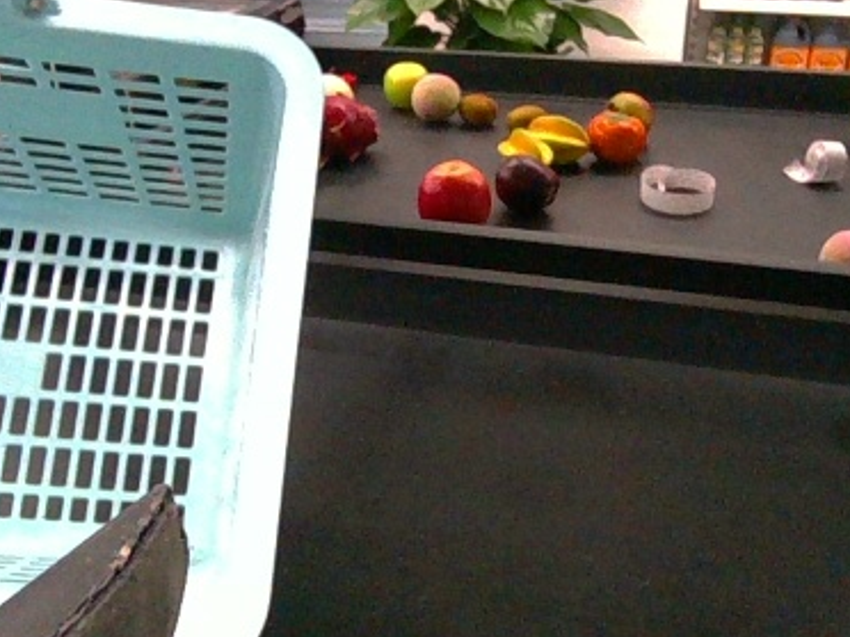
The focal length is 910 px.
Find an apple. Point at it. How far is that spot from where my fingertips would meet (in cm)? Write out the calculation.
Where the fingertips would meet: pixel (532, 508), depth ~ 10.0 cm
Apple: pixel (455, 188), depth ~ 115.5 cm
Ahead = object depth - fingertip depth = 115.5 - 10.0 = 105.5 cm
Right of the fingertips ~ -1.5 cm
Down from the fingertips ~ -16.9 cm
Distance = sqrt(ahead**2 + right**2 + down**2) = sqrt(105.5**2 + (-1.5)**2 + (-16.9)**2) = 106.9 cm
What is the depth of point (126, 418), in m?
0.523
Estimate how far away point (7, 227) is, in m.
0.533
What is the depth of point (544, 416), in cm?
83.2
